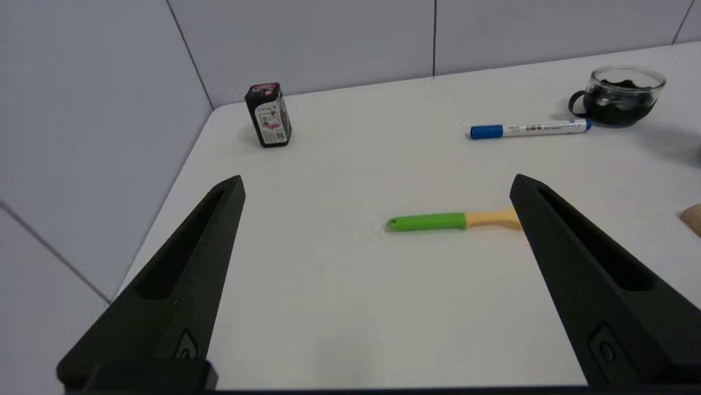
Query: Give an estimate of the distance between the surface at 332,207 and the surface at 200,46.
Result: roughly 38.6 cm
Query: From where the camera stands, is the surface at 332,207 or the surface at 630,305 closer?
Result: the surface at 630,305
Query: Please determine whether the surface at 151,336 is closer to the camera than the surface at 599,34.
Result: yes
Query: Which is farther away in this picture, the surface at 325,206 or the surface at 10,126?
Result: the surface at 325,206
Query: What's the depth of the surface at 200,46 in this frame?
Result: roughly 57.4 cm
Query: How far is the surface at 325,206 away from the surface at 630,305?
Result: roughly 34.6 cm
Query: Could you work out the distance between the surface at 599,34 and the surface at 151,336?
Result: roughly 75.7 cm
